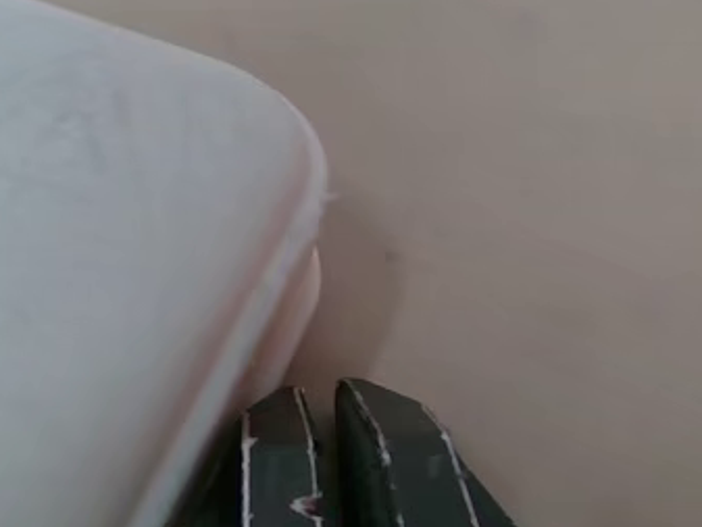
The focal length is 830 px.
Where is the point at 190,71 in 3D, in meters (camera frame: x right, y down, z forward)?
(-0.019, -0.023, 0.099)

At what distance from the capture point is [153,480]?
2.95 inches

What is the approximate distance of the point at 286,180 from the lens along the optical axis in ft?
0.302

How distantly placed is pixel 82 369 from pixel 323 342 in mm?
40

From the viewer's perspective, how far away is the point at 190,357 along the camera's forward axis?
7.9 centimetres

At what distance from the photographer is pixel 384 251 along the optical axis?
11.5 cm

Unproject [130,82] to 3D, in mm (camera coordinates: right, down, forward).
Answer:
(-26, -21, 96)

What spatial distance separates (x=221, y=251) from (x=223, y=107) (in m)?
0.020

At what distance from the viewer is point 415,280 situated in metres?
0.114

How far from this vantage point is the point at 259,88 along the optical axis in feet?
0.332

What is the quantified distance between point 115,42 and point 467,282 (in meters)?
0.055

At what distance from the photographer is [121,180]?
3.48 inches

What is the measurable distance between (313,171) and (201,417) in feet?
0.106

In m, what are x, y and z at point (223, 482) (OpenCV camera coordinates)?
(-0.011, 0.019, 0.070)

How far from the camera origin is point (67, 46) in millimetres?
99

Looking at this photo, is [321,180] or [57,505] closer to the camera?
[57,505]

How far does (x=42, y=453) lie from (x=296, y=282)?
0.035 m

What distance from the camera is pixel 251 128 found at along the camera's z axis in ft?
0.311

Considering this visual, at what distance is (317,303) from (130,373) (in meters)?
0.039

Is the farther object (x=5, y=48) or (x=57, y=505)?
(x=5, y=48)
